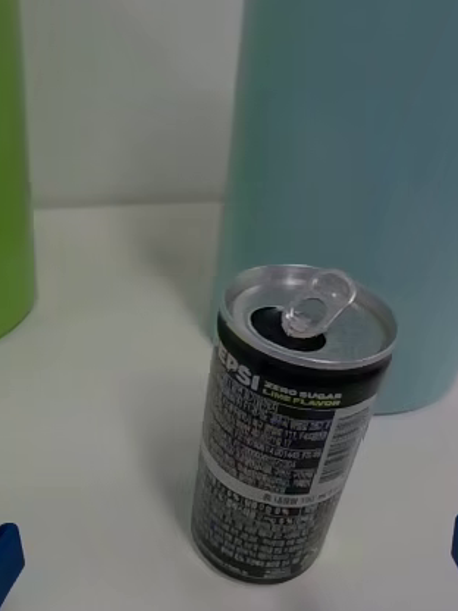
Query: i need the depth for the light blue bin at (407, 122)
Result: 0.218 meters
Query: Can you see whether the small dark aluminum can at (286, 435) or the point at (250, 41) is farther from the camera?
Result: The point at (250, 41)
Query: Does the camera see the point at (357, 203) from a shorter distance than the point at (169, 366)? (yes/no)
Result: Yes
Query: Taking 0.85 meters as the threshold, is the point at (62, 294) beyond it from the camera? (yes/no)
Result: No
